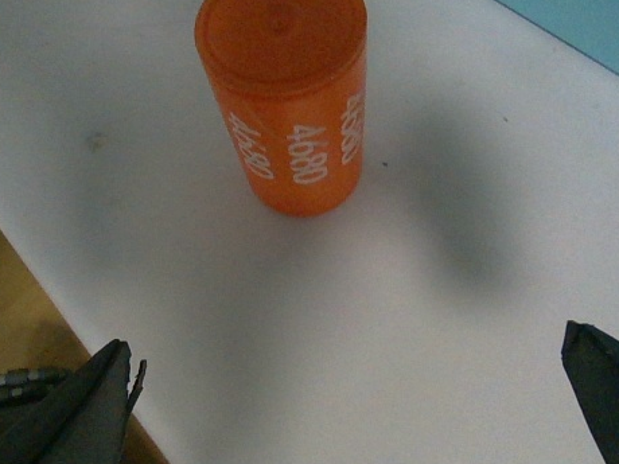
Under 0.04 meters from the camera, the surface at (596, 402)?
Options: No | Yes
No
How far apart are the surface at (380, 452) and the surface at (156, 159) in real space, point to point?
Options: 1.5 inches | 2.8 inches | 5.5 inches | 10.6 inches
5.5 inches
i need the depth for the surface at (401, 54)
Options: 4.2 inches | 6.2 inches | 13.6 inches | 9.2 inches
9.2 inches
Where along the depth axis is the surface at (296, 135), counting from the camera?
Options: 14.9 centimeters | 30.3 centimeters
14.9 centimeters
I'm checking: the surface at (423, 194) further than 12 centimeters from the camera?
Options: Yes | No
Yes
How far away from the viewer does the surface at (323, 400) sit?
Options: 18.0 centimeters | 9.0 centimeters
18.0 centimeters
